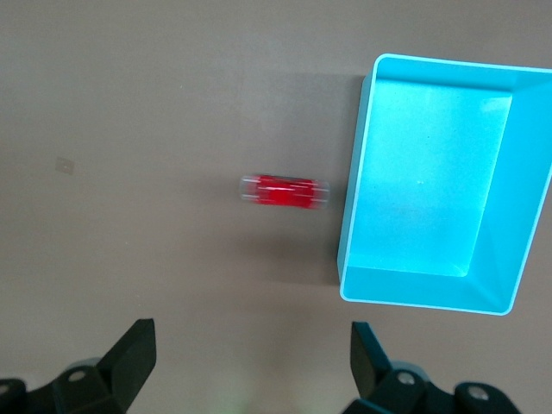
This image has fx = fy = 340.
Input: Give an estimate of the distance between the box at (x=440, y=181) and the toy at (x=284, y=192).
(A) 24.9 cm
(B) 39.3 cm
(C) 15.7 cm
(D) 10.0 cm
Output: A
Input: How long is the toy physically?
(A) 13.7 cm
(B) 22.4 cm
(C) 8.4 cm
Output: A
